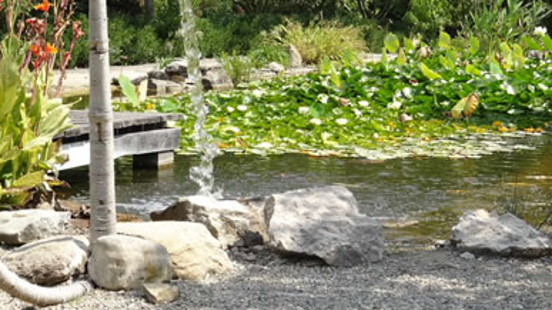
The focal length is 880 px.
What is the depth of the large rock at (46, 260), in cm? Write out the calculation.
Edge pixels: (5, 262), (88, 242)
Real span: about 36.3 cm
Span in pixels = sqrt((88 - 5)^2 + (262 - 242)^2) = 85 px
Depth = focal length * real span / span in pixels = 880 * 36.3 / 85 = 375.8 cm
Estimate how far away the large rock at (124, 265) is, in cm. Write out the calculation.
Edge pixels: (87, 264), (171, 264)
Real span: about 35.4 cm
Span in pixels = 171 - 87 = 84 px
Depth = focal length * real span / span in pixels = 880 * 35.4 / 84 = 370.9 cm
